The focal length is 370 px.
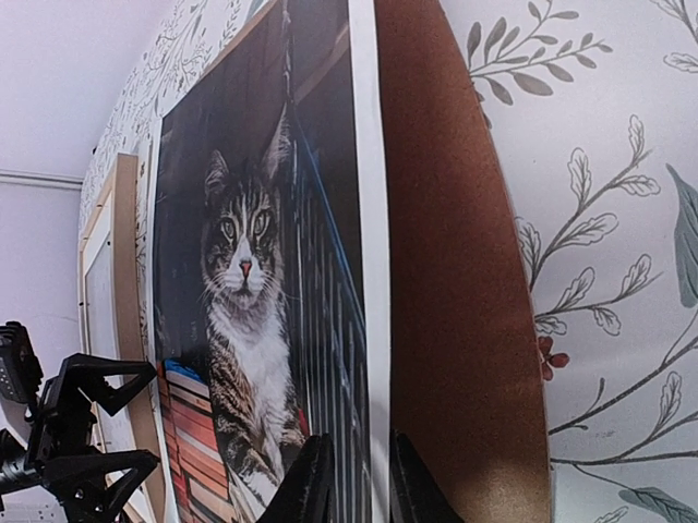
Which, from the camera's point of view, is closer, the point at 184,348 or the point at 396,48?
the point at 396,48

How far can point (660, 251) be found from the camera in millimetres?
70

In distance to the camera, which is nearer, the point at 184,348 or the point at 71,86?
the point at 184,348

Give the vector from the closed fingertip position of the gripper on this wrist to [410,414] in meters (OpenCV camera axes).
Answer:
(0.018, 0.000, 0.023)

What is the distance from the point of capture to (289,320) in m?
0.155

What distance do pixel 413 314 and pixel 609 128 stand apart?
82 millimetres

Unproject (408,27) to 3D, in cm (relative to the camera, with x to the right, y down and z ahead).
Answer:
(2.2, -8.9, 12.2)

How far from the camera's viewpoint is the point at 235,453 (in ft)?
0.622

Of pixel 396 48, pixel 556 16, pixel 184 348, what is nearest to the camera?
pixel 556 16

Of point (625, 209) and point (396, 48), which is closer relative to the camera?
point (625, 209)

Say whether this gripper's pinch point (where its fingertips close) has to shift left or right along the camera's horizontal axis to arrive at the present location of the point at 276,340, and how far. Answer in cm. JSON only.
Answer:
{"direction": "left", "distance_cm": 3.5}

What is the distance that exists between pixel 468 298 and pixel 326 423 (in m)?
0.077

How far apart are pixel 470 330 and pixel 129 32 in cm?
58.5

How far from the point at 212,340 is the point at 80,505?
162 mm

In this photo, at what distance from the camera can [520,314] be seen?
0.094m

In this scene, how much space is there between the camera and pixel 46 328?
2.242ft

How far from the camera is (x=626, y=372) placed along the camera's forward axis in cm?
7.4

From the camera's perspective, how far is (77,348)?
73.0 centimetres

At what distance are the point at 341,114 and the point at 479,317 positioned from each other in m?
0.091

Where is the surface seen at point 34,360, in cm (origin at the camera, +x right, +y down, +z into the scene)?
(-22.9, 7.3, 19.4)

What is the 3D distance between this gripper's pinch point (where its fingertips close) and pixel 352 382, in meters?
0.037

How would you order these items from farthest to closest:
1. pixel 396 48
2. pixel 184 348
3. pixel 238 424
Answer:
pixel 184 348, pixel 238 424, pixel 396 48

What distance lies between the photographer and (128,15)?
1.226ft

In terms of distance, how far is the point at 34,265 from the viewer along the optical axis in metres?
0.692

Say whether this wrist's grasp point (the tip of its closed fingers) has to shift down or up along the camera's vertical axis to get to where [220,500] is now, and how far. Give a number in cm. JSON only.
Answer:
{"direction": "down", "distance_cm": 11.2}

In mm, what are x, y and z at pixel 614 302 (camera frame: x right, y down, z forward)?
(67, 11, 78)

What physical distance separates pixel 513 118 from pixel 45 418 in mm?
340
